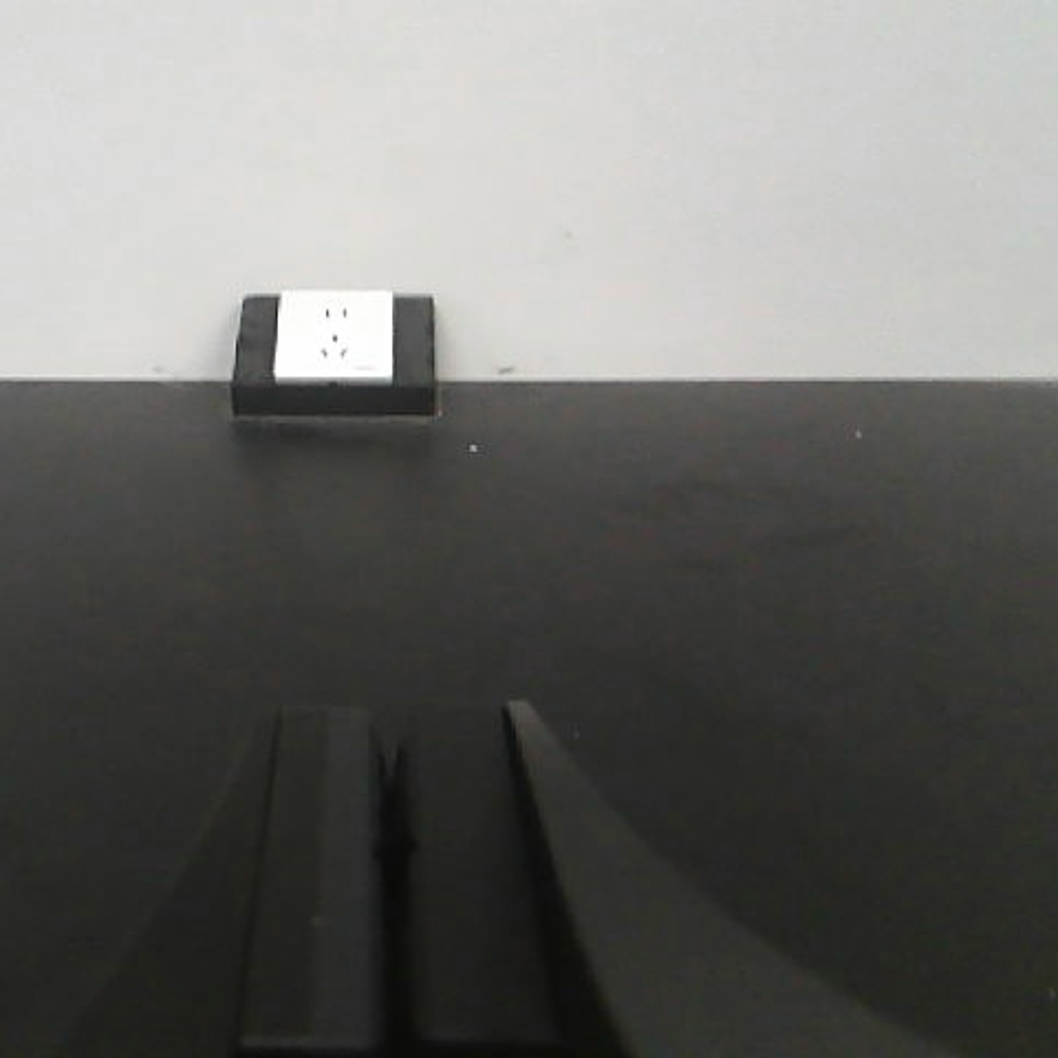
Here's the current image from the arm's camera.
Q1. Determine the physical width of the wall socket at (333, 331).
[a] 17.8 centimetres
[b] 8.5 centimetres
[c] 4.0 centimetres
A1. b

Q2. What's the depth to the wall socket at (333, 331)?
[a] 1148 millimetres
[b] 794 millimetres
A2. b

